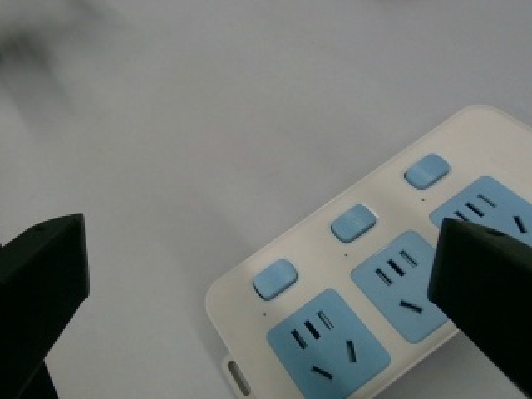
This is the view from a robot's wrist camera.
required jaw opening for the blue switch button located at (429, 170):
1 cm
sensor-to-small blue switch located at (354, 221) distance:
16 cm
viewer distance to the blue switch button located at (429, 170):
16 cm
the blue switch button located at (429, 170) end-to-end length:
2 cm
